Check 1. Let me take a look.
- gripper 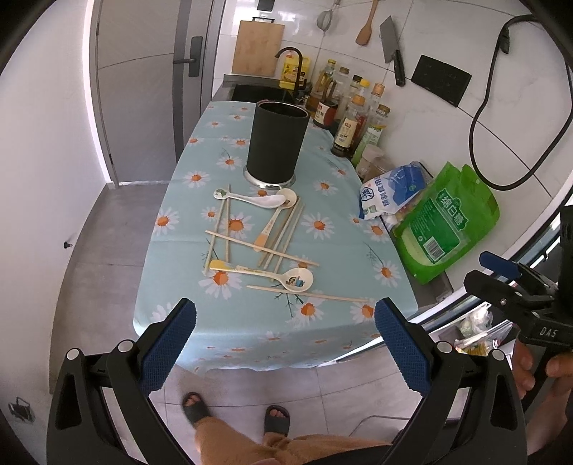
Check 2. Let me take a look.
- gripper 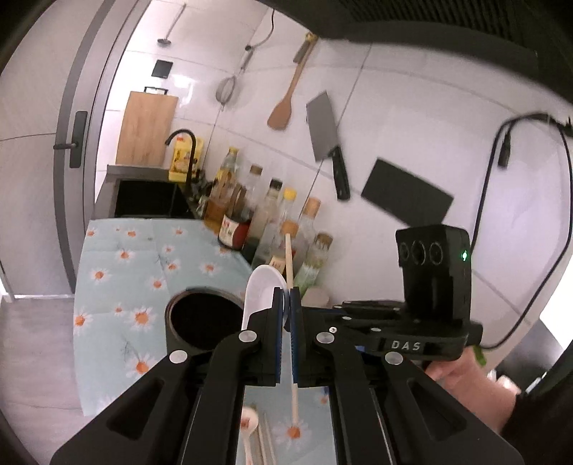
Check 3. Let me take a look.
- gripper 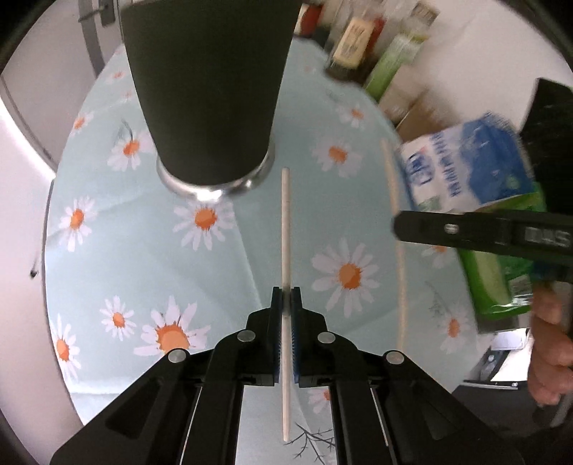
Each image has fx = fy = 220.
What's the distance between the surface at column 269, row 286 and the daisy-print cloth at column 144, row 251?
11 centimetres
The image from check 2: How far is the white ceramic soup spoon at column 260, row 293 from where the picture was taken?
15 centimetres
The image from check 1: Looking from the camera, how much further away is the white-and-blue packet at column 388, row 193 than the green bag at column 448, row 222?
13 centimetres
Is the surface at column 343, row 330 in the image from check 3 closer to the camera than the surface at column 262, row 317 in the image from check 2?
no
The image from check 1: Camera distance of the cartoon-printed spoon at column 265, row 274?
32 centimetres
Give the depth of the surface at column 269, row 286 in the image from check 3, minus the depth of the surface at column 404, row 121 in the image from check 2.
-17 centimetres
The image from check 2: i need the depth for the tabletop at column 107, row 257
41 centimetres
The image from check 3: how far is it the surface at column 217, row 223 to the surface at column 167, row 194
6 centimetres
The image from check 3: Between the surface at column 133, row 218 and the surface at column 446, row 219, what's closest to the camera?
the surface at column 446, row 219
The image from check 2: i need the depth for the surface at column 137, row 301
36 centimetres
